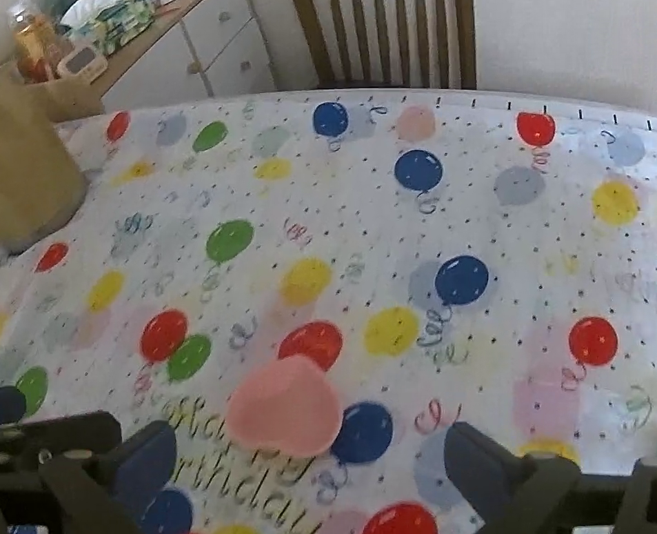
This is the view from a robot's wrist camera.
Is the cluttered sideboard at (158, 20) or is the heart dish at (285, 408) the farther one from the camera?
the cluttered sideboard
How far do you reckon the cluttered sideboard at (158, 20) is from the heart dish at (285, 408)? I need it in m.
around 0.875 m
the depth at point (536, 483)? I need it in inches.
around 3.1 in
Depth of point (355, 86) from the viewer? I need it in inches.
around 48.5 in
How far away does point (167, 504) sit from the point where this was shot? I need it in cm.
around 30.4 cm
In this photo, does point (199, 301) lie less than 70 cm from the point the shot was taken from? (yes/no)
yes
